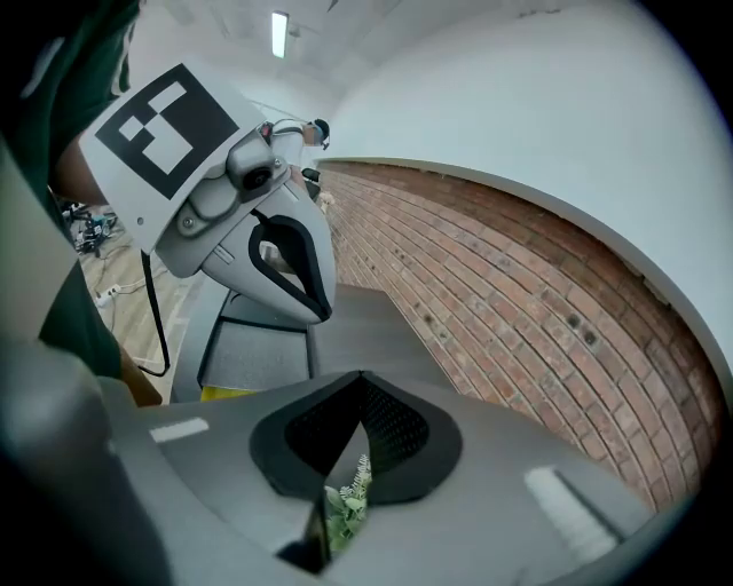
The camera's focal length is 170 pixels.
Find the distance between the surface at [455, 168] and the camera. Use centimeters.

It's about 57.3 centimeters away.

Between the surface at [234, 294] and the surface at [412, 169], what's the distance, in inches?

About 43.9 inches, straight-line.

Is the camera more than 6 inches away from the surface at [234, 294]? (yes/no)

yes

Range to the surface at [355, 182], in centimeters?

The surface at [355, 182] sits about 155.0 centimeters away.

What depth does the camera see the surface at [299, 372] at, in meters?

It's about 0.312 meters away.

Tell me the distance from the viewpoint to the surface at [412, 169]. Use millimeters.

926 millimeters from the camera.

